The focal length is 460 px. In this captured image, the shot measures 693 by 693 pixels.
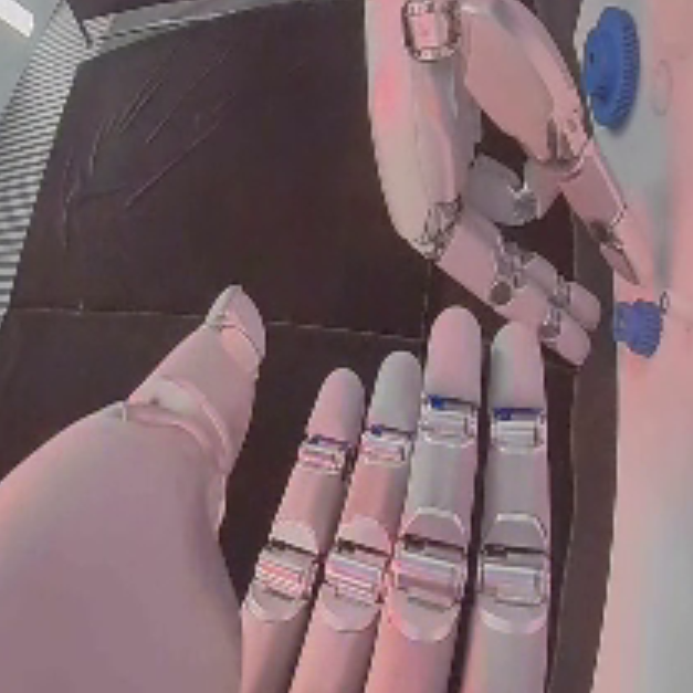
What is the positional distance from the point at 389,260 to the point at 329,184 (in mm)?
179

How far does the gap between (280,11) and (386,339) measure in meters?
0.80

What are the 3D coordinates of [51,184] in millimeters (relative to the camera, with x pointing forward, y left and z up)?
(1038, 772, 402)

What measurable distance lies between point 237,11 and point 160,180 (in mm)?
496

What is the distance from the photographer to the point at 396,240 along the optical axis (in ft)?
2.62

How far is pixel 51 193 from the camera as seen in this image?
1.02 metres

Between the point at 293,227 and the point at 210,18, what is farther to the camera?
the point at 210,18

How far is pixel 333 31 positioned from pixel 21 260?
915 millimetres

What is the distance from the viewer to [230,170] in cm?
91.4

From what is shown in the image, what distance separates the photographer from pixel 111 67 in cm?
115.9

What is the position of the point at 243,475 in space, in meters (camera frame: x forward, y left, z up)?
(0.694, 0.163, -0.166)

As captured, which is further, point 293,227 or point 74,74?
point 74,74

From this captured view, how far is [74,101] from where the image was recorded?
1148mm

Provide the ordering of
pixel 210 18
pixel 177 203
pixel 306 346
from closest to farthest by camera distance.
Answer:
pixel 306 346 → pixel 177 203 → pixel 210 18

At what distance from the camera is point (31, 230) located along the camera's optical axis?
39.17 inches

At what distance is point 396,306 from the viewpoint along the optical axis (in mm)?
754

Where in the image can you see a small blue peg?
[638,326]

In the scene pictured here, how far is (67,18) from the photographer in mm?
1385
